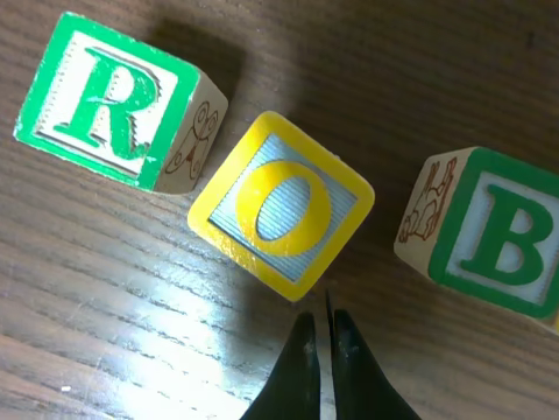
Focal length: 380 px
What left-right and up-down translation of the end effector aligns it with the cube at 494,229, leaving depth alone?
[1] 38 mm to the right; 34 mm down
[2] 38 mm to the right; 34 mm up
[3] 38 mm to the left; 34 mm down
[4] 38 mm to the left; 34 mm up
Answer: 2
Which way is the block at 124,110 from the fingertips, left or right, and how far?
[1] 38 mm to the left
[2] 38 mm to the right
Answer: 1
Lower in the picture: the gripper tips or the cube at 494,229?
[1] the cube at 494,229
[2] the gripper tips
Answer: 2
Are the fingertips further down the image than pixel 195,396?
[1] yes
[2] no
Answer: 2
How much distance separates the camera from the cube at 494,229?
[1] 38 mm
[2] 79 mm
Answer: 2
